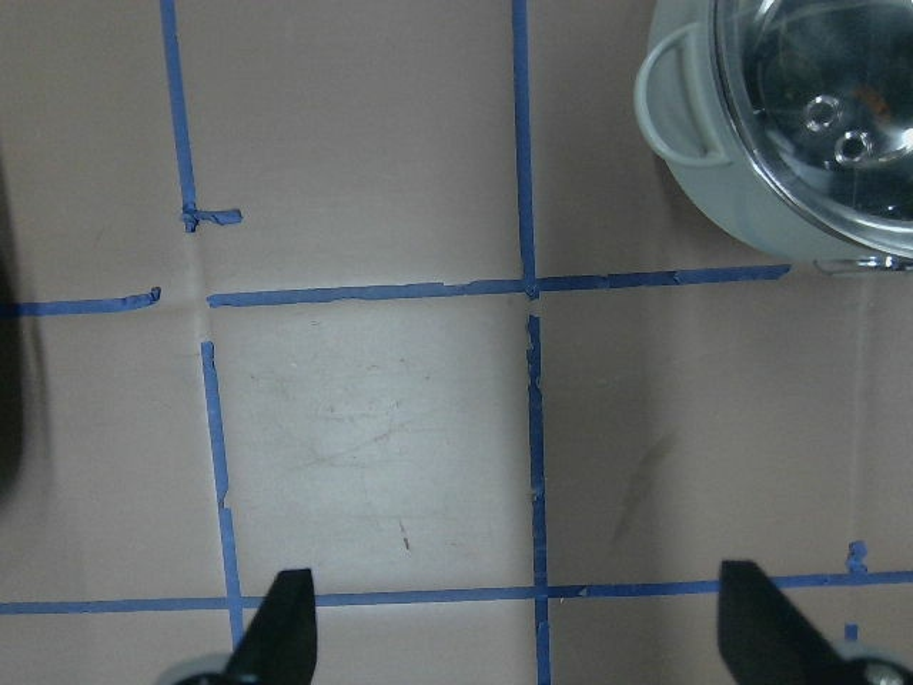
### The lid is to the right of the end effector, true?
Yes.

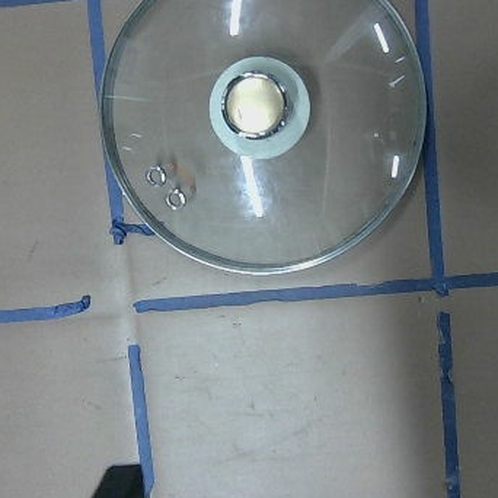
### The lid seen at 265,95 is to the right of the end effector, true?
No.

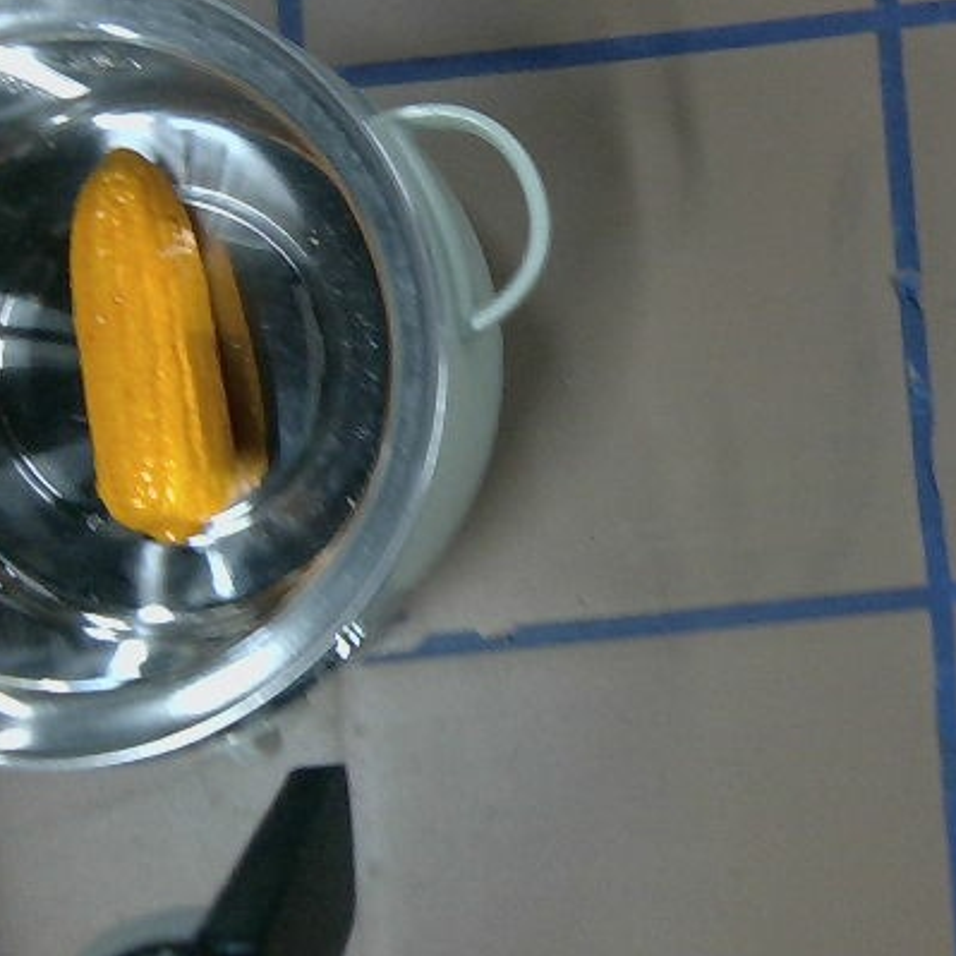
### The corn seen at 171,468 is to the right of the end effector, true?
No.

